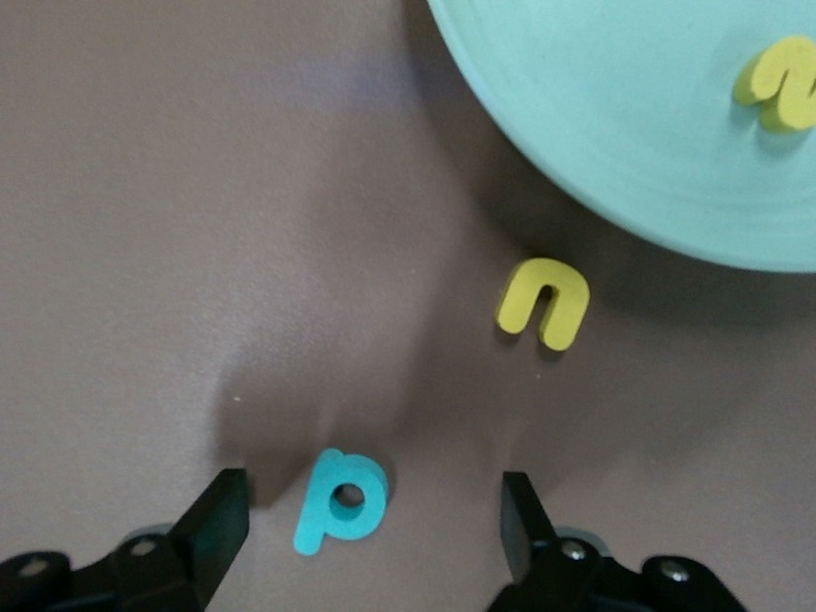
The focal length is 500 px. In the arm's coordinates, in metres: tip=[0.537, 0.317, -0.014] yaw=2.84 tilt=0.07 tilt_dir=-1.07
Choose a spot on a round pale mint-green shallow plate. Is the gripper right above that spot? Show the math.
Round pale mint-green shallow plate: at (610, 89)
Spot straight below the gripper: (378, 487)
Gap right in the picture ≈ 0.069 m
Gap up in the picture ≈ 0.122 m
Picture right, in the arm's axes = (cos(yaw), sin(yaw)) = (cos(2.84), sin(2.84)) = (-0.955, 0.297)
Picture up, in the arm's axes = (-sin(yaw), cos(yaw)) = (-0.297, -0.955)
Move = gap right × picture right + gap up × picture up = 0.069 × (-0.955, 0.297) + 0.122 × (-0.297, -0.955) = (-0.102, -0.096) m
Target = tip + move = (0.537, 0.317) + (-0.102, -0.096) = (0.435, 0.221) m
Length of the move = √((-0.102)² + (-0.096)²) = 0.140 m
Lined up (within 0.02 m)? 0.140 ≥ 0.02, so no
